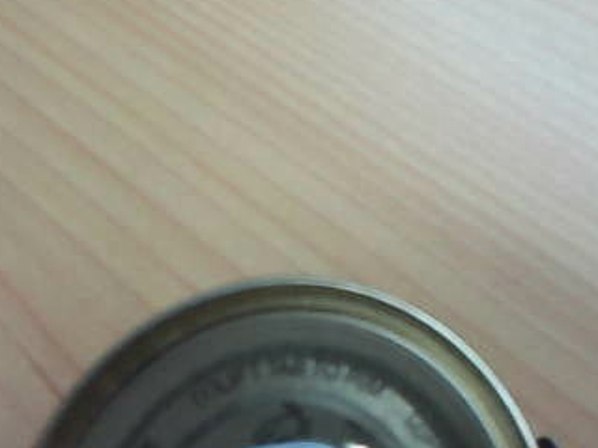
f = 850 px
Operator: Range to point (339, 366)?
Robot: Around 94 millimetres.
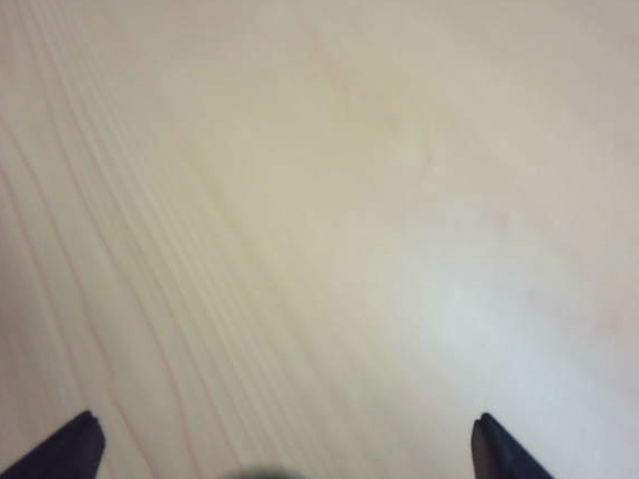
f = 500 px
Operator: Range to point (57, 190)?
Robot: Around 311 millimetres.
